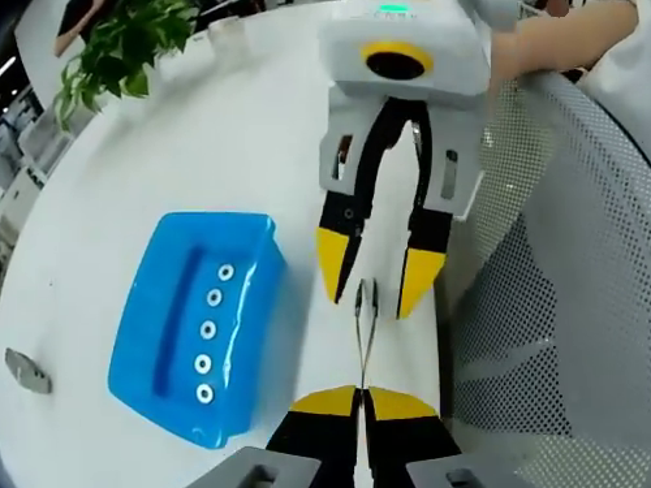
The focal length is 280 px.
How far away from the viewer does the blue container near 149,319 sit, in m? Round it.
Roughly 0.20 m.
Say the depth of the point at 357,180. Use m. Round it.
Roughly 0.15 m.
Tell me how far into the scene the point at 164,253 sits, measured from the camera. Use m. Round it.
Roughly 0.22 m.
Checking: how far is the point at 285,338 from my camera right now, in m? Round it.
Roughly 0.20 m.
I need to know: is the point at 205,210 over 0.13 m from the camera? True or false?
True.
The point at 257,430 is how far from the camera, in m? Round it.
Roughly 0.17 m.
